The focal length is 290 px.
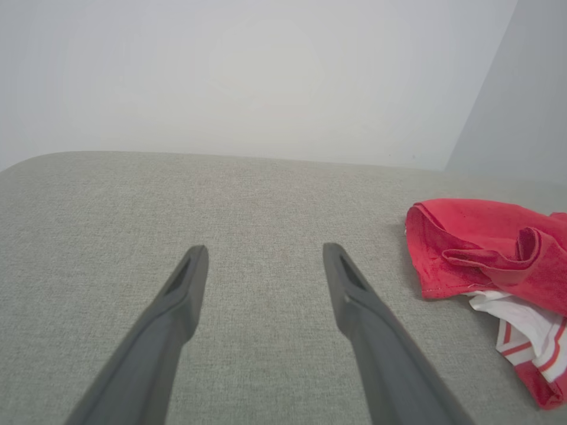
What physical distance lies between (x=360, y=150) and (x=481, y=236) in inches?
19.54

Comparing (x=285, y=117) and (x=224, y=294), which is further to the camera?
(x=285, y=117)

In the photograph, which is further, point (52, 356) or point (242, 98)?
point (242, 98)

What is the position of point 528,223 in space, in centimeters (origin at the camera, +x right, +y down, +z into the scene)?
(23.9, 1.1, 28.4)

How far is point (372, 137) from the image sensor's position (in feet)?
2.37

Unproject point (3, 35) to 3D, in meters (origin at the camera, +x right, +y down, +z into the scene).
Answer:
(-0.556, -0.352, 0.506)

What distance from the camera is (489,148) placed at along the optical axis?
746mm

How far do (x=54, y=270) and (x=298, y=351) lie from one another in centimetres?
22.0

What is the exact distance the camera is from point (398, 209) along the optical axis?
0.37 meters

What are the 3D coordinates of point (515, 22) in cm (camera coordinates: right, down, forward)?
(49.5, -40.3, 59.3)

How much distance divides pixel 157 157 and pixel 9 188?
0.650 ft

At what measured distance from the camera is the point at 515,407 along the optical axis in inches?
7.99

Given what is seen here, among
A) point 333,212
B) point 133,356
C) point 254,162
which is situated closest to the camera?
point 133,356

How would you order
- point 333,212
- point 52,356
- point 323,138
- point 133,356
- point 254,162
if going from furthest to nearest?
point 323,138 > point 254,162 > point 333,212 > point 52,356 > point 133,356

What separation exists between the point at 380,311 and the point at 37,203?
0.40 m

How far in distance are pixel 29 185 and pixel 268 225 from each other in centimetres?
32.9

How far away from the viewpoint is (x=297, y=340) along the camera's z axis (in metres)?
0.22

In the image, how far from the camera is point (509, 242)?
265 mm

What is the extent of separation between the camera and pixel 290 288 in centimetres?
25.1

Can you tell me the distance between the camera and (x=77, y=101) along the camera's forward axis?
0.59 m

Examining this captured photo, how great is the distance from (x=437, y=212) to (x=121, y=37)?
64.3 cm

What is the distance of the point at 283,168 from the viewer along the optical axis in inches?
17.53
